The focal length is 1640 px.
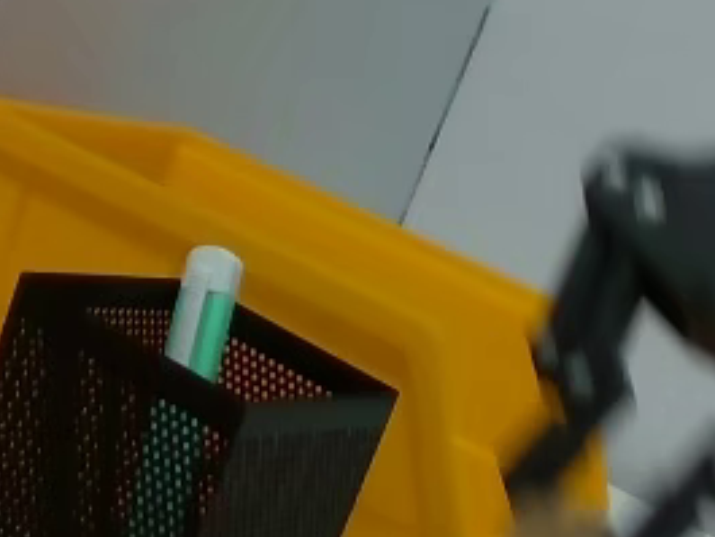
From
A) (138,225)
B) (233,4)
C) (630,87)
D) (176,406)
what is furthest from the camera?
(630,87)

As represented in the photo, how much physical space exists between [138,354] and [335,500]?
7.1 cm

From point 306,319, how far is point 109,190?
77 millimetres

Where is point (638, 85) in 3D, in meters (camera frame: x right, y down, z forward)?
(0.152, -0.100, 0.903)

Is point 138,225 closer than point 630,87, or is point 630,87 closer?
point 138,225

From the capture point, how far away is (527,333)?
1.912 ft

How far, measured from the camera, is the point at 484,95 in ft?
3.076

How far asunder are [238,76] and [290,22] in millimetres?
40

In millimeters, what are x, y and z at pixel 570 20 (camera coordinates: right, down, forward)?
(117, -137, 916)

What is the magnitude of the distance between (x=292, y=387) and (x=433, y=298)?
0.174 metres

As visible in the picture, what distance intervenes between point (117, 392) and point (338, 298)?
0.111 metres

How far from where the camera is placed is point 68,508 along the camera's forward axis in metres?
0.378

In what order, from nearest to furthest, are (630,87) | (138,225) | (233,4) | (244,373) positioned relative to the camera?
(244,373), (138,225), (233,4), (630,87)

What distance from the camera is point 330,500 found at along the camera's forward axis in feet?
1.331

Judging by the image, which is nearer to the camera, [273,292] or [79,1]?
[273,292]

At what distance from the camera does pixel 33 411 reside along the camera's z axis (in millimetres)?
383

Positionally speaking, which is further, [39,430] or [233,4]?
[233,4]

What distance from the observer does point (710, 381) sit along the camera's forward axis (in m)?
0.893

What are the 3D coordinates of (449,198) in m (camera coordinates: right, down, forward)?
(0.053, -0.040, 0.949)

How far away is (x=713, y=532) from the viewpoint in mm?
890

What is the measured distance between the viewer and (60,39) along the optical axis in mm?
615

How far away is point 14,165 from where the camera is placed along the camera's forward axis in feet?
1.715

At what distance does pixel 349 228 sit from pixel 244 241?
0.439 feet
